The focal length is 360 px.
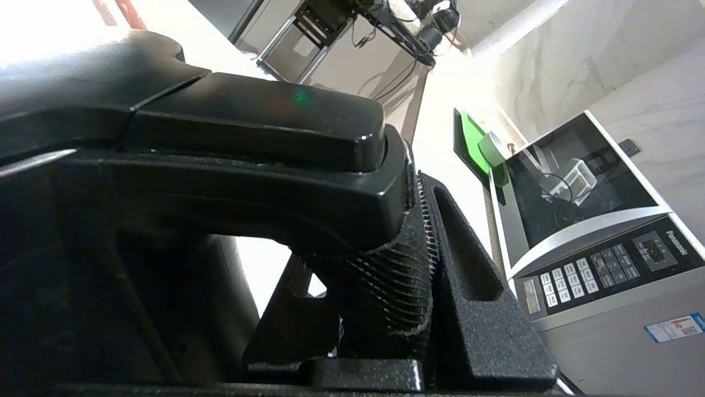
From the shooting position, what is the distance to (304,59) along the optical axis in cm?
136.2

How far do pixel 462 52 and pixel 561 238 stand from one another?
1322 millimetres

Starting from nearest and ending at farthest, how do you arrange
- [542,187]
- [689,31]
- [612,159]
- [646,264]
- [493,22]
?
[646,264]
[612,159]
[542,187]
[689,31]
[493,22]

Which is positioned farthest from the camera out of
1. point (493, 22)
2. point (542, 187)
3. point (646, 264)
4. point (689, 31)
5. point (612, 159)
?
point (493, 22)

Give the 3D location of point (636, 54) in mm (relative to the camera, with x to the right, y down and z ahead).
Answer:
(962, -493, 1200)

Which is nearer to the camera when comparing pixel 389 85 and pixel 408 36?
pixel 408 36

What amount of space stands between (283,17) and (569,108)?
1.142 metres

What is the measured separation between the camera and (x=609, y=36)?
1.191 meters

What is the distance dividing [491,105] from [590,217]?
3.012 feet

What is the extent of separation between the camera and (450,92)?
1150mm

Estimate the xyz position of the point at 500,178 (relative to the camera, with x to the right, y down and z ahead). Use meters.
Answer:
(0.356, -0.051, 0.863)

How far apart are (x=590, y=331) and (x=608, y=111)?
40.41 inches

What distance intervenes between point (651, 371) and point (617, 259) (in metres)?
0.210

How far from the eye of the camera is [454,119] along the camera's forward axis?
3.360 feet

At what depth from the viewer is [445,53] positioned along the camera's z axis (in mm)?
1395

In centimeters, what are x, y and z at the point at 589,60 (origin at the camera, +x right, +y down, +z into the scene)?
(83.0, -48.9, 124.4)

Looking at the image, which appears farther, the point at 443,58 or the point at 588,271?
the point at 443,58

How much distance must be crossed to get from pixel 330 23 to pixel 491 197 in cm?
68.8

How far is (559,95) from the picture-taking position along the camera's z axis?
1.332m

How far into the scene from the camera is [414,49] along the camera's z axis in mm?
1160

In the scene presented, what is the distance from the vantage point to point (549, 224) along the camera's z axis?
2.126ft

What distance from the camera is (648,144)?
1015 millimetres

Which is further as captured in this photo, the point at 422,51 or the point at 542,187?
the point at 422,51
